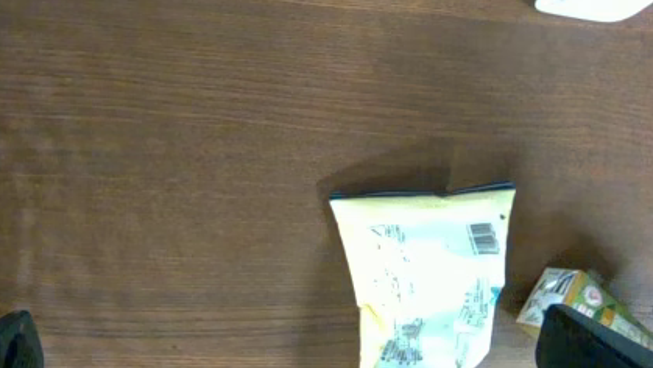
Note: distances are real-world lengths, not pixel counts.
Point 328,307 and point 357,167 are 114 millimetres apart.
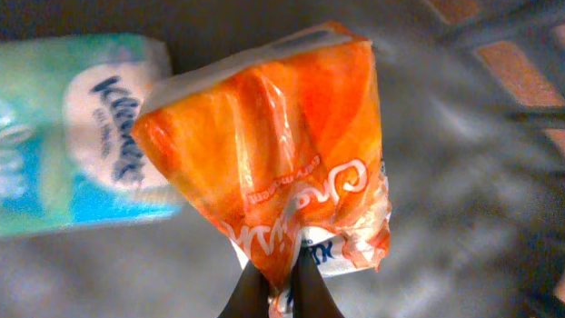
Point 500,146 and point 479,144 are 11 millimetres apart.
